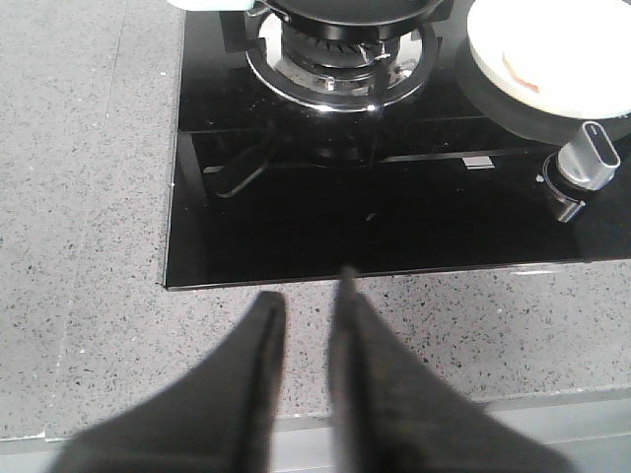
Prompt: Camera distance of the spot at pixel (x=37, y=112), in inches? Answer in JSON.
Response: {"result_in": 16.0}

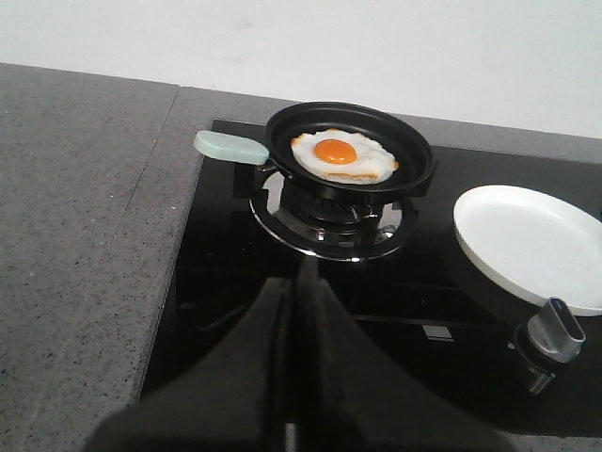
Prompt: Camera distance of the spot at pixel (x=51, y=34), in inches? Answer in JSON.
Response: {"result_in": 25.3}

